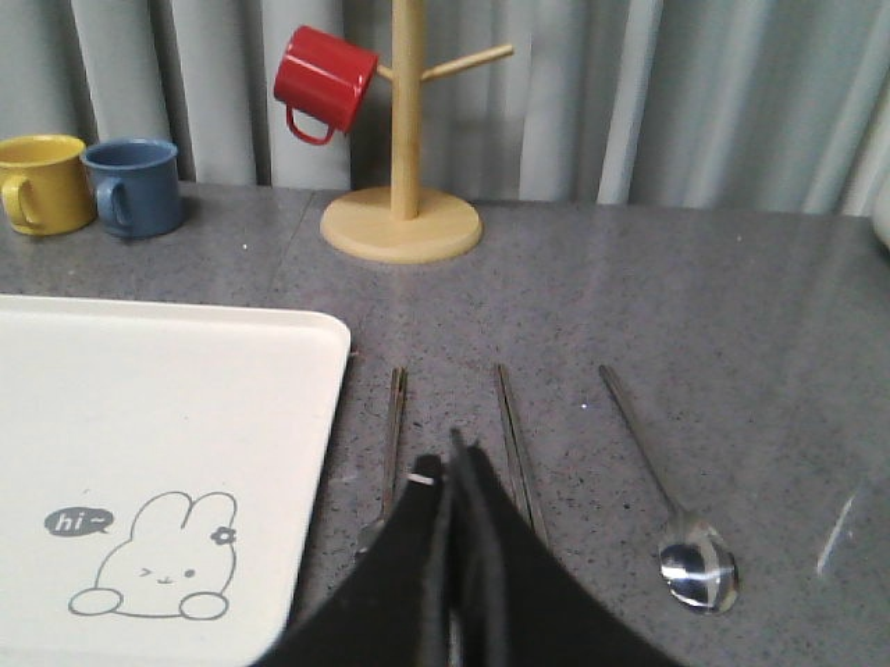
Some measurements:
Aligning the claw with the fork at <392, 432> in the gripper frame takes 33mm left and 133mm down.
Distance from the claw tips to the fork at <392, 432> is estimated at 287mm.
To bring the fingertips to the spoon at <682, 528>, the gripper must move 119mm right, 153mm down and 194mm forward.
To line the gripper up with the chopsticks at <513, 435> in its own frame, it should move 38mm right and 135mm down.
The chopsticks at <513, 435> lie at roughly 401mm from the camera.
